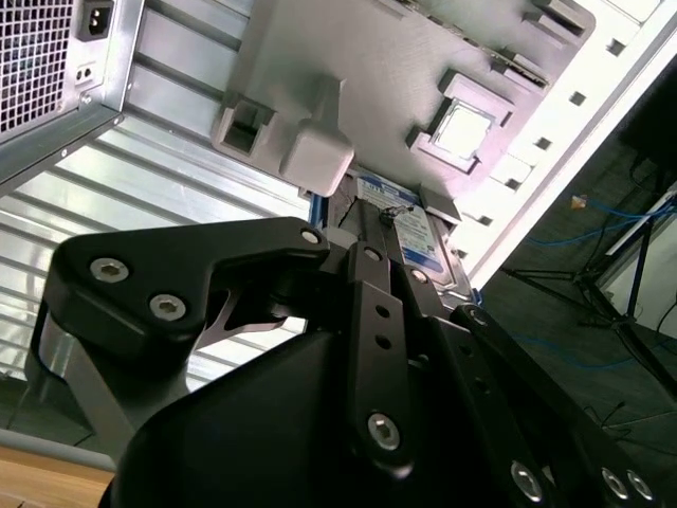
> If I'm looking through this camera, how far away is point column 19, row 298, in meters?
0.427
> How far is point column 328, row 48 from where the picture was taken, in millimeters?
296
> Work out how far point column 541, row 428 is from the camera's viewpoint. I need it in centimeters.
9.5
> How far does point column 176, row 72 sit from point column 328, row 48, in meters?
0.115
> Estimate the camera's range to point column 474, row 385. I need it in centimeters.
8.2
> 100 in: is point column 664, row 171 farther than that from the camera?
no
